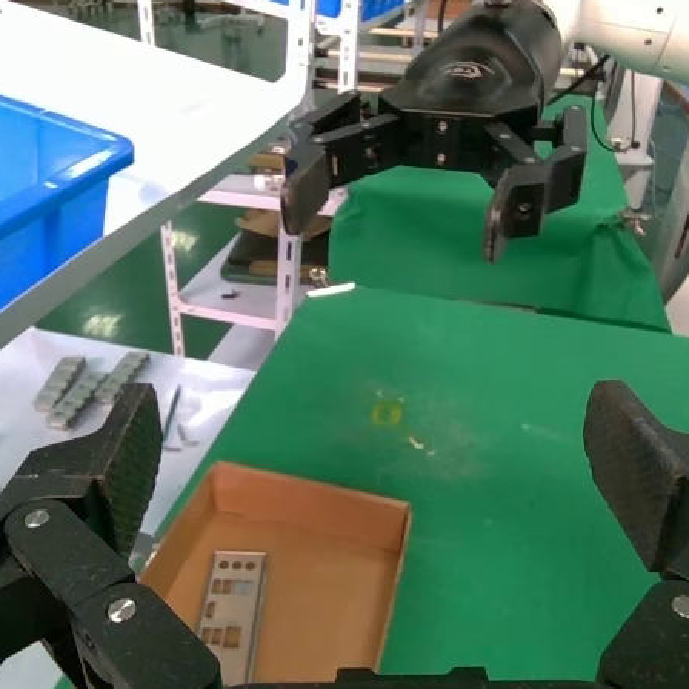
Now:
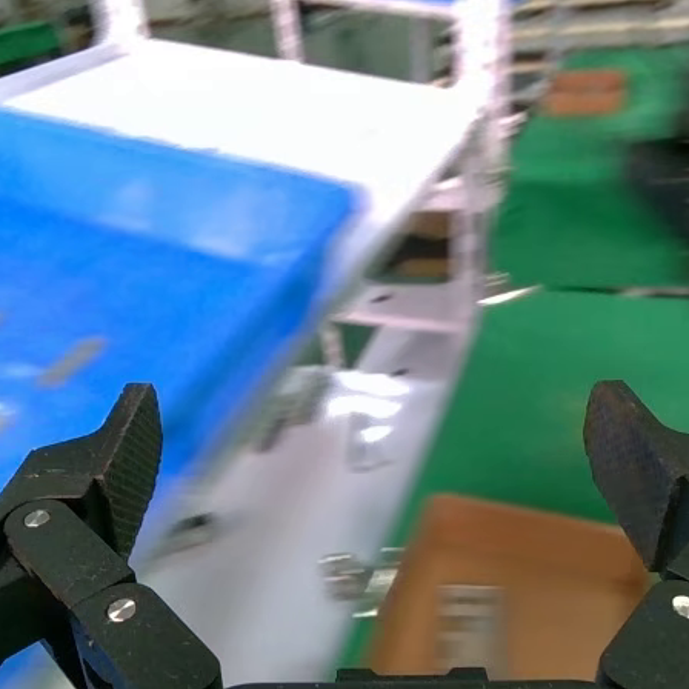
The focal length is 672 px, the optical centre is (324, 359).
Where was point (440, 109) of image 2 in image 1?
[260, 99]
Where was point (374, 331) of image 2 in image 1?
[227, 329]
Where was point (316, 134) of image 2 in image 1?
[129, 103]
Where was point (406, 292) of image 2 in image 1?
[252, 290]
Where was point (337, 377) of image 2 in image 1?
[168, 361]
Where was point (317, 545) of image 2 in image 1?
hidden
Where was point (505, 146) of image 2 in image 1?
hidden
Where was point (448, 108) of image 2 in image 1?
[267, 99]
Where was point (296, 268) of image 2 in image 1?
[32, 200]
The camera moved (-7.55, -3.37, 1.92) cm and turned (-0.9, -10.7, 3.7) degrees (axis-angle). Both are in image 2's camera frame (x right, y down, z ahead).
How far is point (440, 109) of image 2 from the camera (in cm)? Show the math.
Match in image 1: (260, 99)
Lens distortion: small
Without the rotation = (260, 99) rotated by (0.9, 10.7, -3.7) degrees = (369, 88)
Shift in x = 369 - 440 = -71 px
Pixels from centre = 369 - 324 = 45 px
Depth = (focal length * move right - pixels from centre * move ahead) / shift = (672 * (-7.55) - 45 * 1.92) / (-71) = (-5073.6 - 86.4) / (-71) = -5160 / (-71) = 72.7 cm
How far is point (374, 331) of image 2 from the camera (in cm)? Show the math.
Match in image 1: (227, 329)
Lens distortion: small
Without the rotation = (227, 329) rotated by (0.9, 10.7, -3.7) degrees = (351, 321)
Shift in x = 351 - 374 = -23 px
Pixels from centre = 351 - 324 = 27 px
Depth = (focal length * move right - pixels from centre * move ahead) / shift = (672 * (-7.55) - 27 * 1.92) / (-23) = (-5073.6 - 51.84) / (-23) = -5125.44 / (-23) = 222.8 cm
